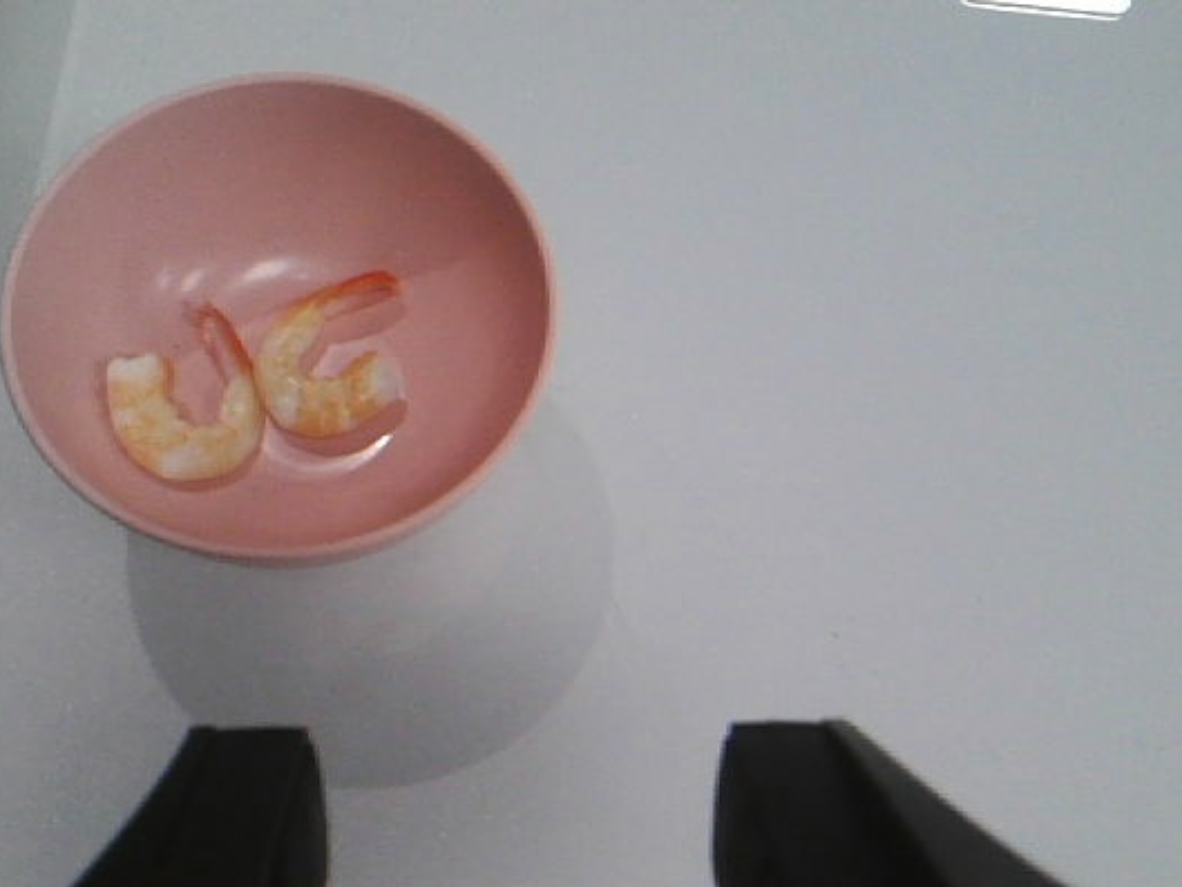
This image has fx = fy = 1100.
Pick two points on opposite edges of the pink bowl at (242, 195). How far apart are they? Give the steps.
Physical size: about 13.2 cm
Edge pixels: (3, 318), (550, 318)
Size in pixels = 550 - 3 = 547 px
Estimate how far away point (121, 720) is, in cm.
29.5
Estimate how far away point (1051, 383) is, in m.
0.34
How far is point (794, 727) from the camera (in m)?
0.11
